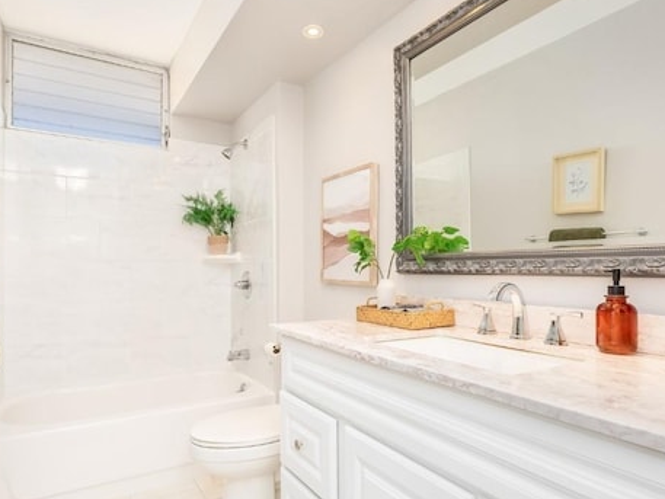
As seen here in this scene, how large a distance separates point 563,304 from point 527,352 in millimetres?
213

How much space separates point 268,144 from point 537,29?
1551 mm

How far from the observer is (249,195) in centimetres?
277

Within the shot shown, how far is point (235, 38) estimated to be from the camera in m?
1.95

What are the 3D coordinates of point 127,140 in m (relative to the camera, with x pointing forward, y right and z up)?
(2.80, -1.42, 0.75)

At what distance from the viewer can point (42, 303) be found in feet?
7.98

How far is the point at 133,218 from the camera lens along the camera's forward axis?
9.00ft

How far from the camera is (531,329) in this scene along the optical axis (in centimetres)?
124

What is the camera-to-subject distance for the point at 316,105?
2.32m

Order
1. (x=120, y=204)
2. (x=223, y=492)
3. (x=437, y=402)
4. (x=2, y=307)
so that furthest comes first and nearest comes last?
(x=120, y=204) > (x=2, y=307) > (x=223, y=492) > (x=437, y=402)

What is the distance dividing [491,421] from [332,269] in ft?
4.65

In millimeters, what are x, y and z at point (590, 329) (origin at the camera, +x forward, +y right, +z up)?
(1121, 672, -212)

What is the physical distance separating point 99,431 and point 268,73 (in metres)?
2.05

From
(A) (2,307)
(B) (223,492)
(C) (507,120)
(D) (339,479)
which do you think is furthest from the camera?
(A) (2,307)

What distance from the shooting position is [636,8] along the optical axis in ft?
3.62

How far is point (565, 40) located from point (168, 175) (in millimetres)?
2446

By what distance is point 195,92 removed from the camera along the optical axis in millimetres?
2543

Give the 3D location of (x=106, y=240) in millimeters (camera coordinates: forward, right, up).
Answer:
(2648, -1487, 55)

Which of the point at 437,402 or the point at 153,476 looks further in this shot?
the point at 153,476

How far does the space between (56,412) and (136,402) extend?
454 millimetres

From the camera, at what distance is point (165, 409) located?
7.03ft

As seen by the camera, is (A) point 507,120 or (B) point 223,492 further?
(B) point 223,492

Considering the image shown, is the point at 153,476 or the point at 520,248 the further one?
the point at 153,476
